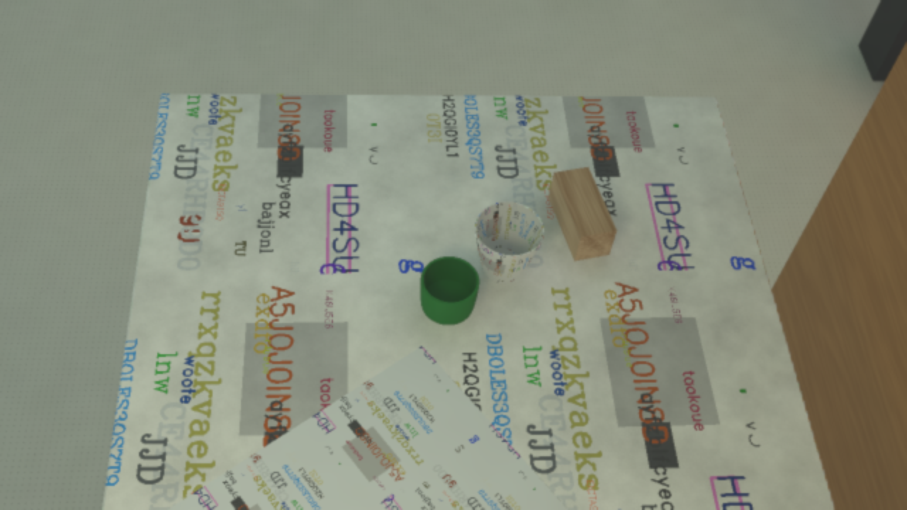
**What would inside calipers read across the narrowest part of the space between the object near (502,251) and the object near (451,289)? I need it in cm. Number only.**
1.4

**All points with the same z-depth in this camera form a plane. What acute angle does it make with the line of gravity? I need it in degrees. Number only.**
53

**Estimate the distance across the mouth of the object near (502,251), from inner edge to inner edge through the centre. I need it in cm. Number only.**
6.1

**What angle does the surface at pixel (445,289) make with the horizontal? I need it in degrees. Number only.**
0

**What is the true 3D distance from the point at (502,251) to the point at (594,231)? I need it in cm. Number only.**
9.1

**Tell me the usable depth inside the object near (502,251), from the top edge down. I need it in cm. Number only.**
5.6

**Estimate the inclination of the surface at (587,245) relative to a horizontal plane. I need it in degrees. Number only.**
90

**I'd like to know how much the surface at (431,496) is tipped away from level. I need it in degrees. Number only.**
0

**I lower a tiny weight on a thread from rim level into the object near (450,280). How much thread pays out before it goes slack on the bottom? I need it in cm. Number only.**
3.2

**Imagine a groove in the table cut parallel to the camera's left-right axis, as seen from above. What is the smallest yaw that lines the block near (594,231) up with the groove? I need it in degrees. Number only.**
75

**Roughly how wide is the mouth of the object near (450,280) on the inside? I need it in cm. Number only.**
4.9

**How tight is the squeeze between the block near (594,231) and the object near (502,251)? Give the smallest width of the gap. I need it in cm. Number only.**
4.1

